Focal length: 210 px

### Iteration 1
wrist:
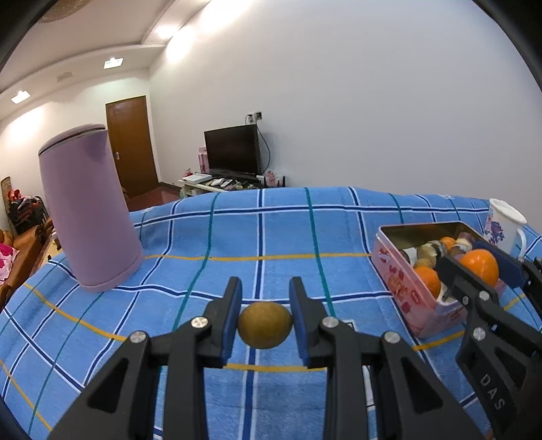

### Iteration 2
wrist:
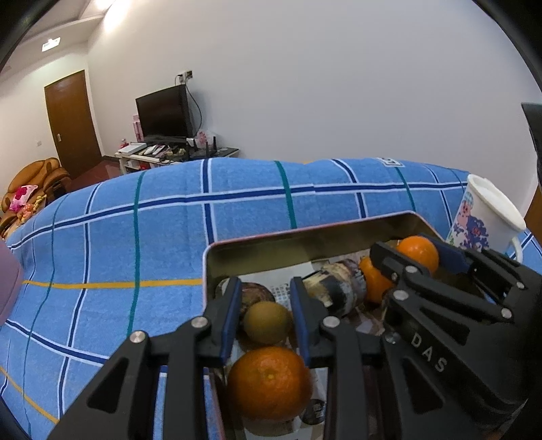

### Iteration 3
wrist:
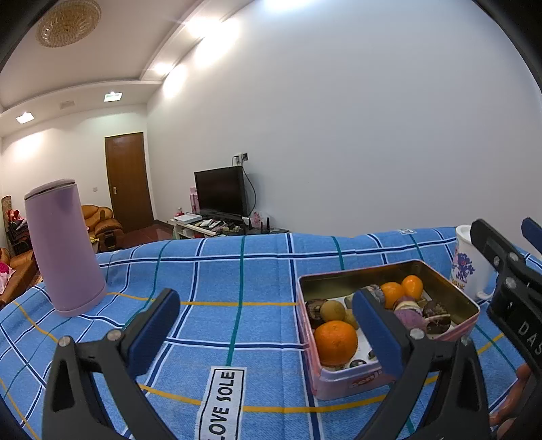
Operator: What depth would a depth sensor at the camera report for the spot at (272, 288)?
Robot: 300 millimetres
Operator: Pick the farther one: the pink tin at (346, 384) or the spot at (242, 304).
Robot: the spot at (242, 304)
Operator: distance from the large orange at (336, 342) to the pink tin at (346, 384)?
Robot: 45 millimetres
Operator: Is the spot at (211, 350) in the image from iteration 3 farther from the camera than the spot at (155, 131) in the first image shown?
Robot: nope
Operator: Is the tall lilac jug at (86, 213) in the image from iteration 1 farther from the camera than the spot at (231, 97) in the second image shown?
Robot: nope
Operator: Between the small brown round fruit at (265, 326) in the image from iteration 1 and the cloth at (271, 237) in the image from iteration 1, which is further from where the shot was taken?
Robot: the cloth
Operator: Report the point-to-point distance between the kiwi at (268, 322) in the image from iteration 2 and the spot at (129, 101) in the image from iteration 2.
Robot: 2842 millimetres
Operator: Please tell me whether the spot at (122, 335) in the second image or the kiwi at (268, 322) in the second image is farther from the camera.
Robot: the spot at (122, 335) in the second image
